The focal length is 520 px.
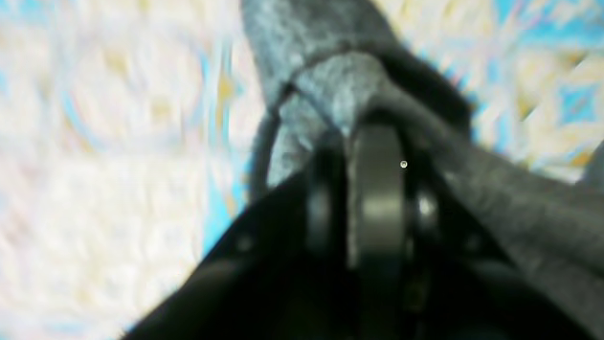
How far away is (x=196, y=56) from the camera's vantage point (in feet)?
1.181

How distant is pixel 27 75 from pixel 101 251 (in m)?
0.135

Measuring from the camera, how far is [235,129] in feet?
1.094

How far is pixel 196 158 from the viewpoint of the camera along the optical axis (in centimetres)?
33.0

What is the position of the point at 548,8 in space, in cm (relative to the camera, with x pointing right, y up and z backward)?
(17.2, 11.3, -34.8)

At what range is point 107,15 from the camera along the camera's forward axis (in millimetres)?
379

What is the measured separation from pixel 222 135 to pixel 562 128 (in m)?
0.214

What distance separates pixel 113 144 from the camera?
0.340 m

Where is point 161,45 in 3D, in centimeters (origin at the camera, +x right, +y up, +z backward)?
(-9.2, 8.2, -36.7)

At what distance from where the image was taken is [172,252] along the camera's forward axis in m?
0.311

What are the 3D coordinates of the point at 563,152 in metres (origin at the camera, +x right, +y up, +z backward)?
(0.164, 0.011, -0.308)

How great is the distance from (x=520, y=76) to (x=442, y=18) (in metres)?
0.067

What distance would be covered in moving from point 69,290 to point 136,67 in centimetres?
14.5

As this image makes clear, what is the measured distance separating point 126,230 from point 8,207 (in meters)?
0.074

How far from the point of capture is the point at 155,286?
30.5cm

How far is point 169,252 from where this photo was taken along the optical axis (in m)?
0.311

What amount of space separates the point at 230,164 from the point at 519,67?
0.198m

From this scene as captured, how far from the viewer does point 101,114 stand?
1.144ft
